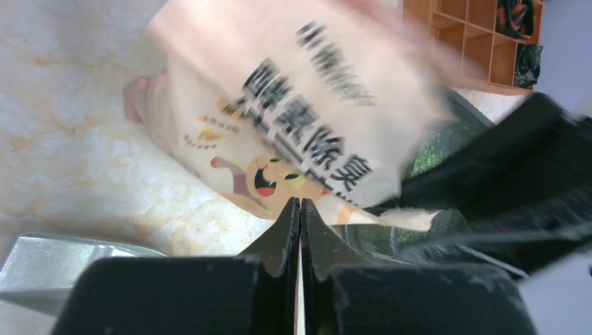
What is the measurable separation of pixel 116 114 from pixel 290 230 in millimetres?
264

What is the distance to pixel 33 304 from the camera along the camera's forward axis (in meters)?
0.25

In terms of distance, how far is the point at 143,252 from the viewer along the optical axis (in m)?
0.29

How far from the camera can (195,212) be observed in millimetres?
335

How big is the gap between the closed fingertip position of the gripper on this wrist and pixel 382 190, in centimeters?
7.9

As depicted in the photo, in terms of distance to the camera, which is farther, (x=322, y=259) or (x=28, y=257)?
(x=28, y=257)

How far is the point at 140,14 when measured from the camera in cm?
28.7

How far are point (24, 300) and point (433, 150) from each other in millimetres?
555

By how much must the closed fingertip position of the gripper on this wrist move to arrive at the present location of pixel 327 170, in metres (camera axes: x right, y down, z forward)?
(0.017, -0.017, 0.048)

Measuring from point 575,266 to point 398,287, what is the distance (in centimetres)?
91.1

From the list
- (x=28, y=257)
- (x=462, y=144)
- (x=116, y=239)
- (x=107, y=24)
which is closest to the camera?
(x=28, y=257)

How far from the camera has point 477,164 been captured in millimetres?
197

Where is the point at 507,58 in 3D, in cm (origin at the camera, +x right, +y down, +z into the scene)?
(39.0, -20.4, 56.1)

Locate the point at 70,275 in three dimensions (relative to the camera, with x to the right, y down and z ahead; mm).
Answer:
(-211, 99, 272)

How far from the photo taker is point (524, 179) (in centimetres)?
19.6

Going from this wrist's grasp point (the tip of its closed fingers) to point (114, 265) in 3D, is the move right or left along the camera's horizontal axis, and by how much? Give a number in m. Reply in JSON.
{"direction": "left", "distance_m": 0.021}

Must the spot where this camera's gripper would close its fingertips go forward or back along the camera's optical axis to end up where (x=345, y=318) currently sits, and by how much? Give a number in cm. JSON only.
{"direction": "back", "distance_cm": 11.7}

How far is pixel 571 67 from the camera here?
0.67 meters

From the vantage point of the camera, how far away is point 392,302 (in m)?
0.03

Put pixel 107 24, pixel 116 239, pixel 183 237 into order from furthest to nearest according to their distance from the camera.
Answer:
pixel 183 237
pixel 116 239
pixel 107 24

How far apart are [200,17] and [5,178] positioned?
0.23 meters

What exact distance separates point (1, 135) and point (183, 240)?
7.10 inches

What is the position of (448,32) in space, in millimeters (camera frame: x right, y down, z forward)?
(240, -220, 486)

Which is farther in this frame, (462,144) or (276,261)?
(462,144)

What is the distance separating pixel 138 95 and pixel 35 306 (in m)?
0.20

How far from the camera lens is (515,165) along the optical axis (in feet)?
0.67

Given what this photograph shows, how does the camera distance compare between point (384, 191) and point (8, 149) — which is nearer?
point (384, 191)
